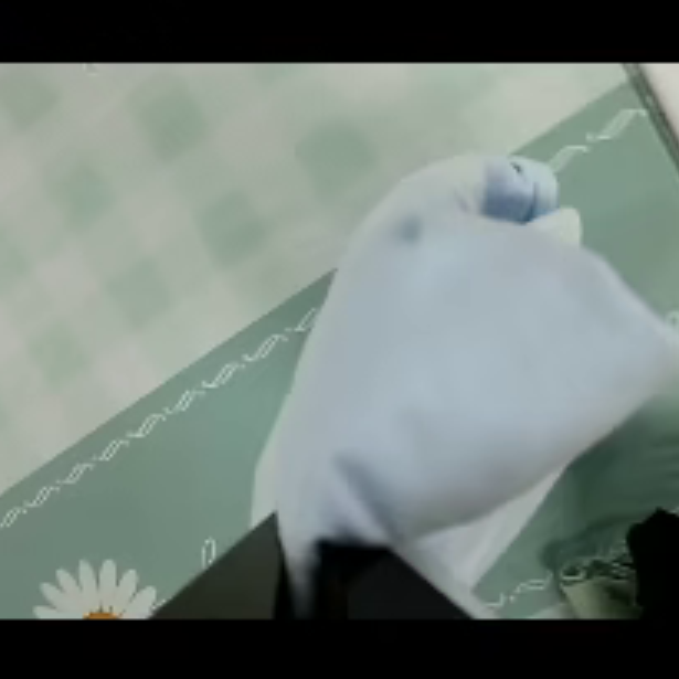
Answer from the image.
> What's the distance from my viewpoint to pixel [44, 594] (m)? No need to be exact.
0.58 metres, roughly.
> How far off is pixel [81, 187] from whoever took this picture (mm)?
Around 538 millimetres.
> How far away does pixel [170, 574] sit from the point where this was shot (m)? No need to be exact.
Depth: 0.54 metres.
